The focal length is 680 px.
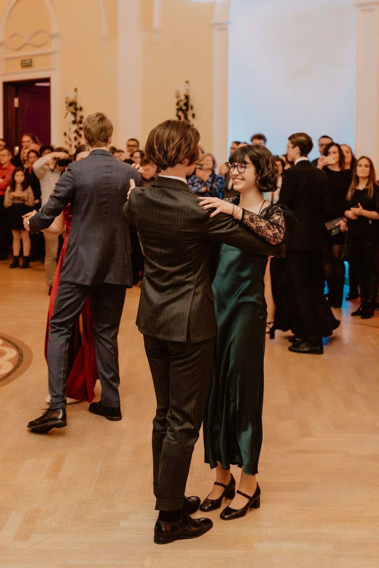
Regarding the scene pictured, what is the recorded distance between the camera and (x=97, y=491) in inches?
116

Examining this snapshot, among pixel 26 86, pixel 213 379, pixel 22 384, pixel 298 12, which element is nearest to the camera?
pixel 213 379

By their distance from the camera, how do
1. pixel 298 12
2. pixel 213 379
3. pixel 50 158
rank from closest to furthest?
pixel 213 379
pixel 50 158
pixel 298 12

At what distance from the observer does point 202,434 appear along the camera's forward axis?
13.3 feet

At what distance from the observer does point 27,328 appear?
5859 mm

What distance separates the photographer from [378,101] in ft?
29.2

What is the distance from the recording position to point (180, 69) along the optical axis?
409 inches

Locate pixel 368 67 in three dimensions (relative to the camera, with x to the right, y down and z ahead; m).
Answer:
(2.35, -2.83, 8.91)

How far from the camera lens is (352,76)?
922 cm

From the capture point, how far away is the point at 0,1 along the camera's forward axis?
12.3 metres

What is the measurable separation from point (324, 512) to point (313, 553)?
319 mm

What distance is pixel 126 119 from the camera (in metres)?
10.8

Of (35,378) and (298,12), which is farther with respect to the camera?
(298,12)

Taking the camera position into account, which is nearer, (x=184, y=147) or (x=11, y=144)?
(x=184, y=147)

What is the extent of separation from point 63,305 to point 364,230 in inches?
157

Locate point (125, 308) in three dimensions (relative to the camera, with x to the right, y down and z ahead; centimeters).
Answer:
(-63, 24, 673)

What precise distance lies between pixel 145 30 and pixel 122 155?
332cm

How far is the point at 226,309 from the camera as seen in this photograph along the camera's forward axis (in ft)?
8.69

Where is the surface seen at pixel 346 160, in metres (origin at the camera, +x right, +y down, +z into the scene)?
(1.63, -1.28, 7.06)

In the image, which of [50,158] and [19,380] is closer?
[19,380]

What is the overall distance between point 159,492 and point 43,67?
426 inches

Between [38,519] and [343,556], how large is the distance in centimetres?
118

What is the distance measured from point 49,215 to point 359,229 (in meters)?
4.06
